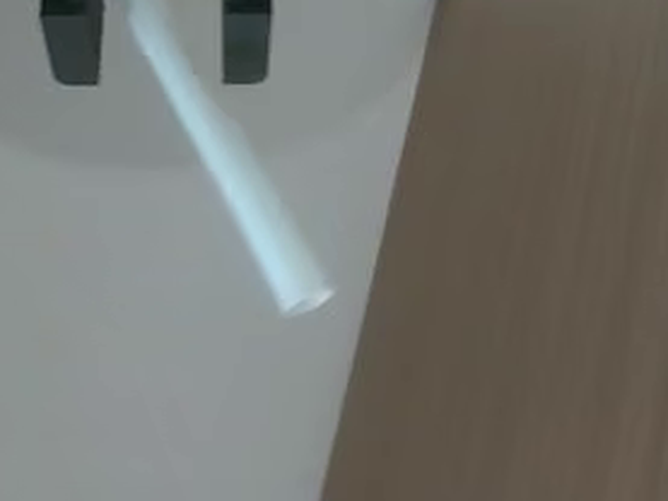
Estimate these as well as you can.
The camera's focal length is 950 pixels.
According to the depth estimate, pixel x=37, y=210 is 26.5 inches from the camera.
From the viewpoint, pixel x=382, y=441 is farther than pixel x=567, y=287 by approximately 4.9 inches.
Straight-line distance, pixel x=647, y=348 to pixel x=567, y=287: 3.1 inches.
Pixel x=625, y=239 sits 21.3 inches from the camera.
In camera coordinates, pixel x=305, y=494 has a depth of 29.1 inches.
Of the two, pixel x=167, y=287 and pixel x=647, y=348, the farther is pixel x=167, y=287.
